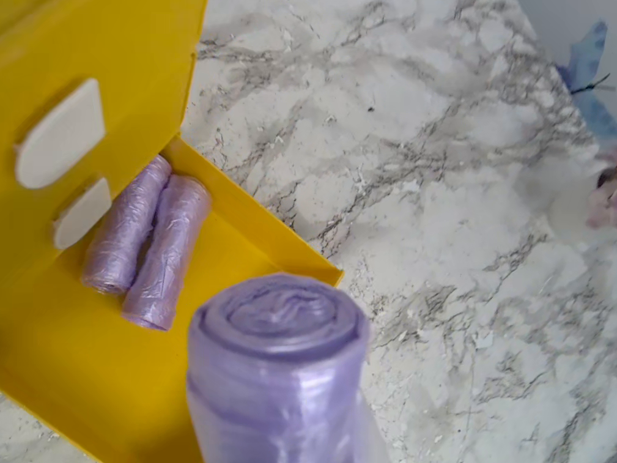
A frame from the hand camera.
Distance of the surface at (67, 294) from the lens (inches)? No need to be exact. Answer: 11
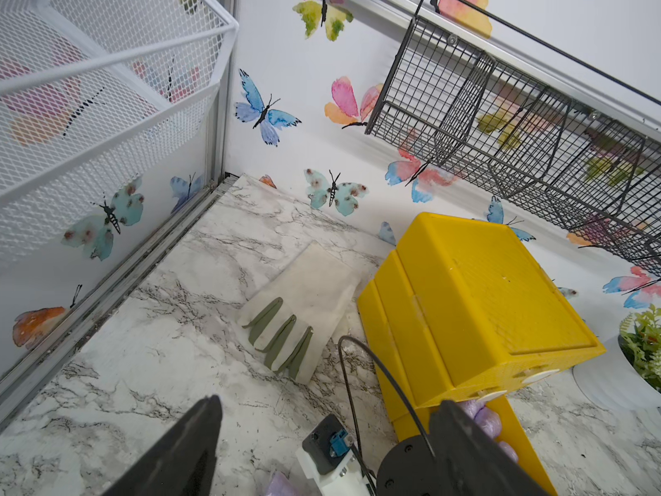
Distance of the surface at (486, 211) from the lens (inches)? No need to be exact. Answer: 24
